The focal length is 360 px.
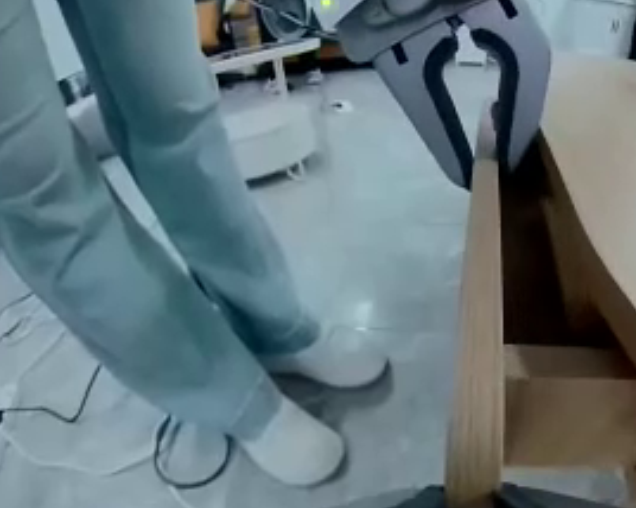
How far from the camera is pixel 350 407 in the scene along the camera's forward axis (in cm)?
56.9

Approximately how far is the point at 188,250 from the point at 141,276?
66 mm

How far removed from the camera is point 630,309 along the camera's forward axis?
0.08 m

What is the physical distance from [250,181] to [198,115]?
3.412ft

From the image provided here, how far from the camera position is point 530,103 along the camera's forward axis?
180 mm

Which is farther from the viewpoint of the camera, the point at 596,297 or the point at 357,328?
the point at 357,328

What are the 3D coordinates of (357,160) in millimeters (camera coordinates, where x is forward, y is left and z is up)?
(1422, -138, 364)

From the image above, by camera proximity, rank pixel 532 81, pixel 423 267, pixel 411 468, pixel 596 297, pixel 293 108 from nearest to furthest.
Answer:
pixel 596 297
pixel 532 81
pixel 411 468
pixel 423 267
pixel 293 108

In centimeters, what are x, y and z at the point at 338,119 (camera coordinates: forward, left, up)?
(194.9, -7.8, 70.9)

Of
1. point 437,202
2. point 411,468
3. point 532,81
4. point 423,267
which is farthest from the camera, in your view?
point 437,202

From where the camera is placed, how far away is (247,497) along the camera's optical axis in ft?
1.61

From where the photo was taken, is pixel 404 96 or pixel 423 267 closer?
pixel 404 96

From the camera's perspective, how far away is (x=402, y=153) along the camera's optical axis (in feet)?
4.65

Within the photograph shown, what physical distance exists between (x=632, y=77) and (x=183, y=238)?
25.96 inches

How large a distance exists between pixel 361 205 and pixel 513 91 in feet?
3.06

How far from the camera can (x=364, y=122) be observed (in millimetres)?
1844

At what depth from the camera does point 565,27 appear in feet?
8.93

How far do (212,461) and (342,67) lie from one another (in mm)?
3669

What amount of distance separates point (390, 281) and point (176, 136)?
53.0 centimetres

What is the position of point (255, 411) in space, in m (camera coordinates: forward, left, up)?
(0.497, 0.098, -0.214)

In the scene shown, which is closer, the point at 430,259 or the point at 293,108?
the point at 430,259

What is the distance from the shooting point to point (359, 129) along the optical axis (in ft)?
5.78

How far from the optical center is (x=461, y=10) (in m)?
0.17
